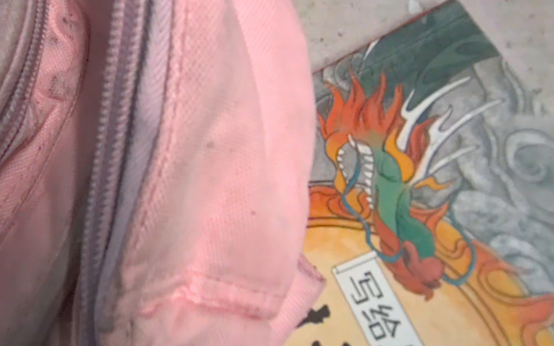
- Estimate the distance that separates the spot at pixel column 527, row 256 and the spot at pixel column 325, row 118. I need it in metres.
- I get 0.068 m.
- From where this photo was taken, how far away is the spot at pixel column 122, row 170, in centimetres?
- The depth is 7.8 cm.
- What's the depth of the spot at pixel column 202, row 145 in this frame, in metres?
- It's roughly 0.087 m from the lens.
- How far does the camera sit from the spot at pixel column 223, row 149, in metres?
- I'd estimate 0.092 m.
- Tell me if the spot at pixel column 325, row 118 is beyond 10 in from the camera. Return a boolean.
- False
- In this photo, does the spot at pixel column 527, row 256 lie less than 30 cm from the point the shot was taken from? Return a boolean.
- True
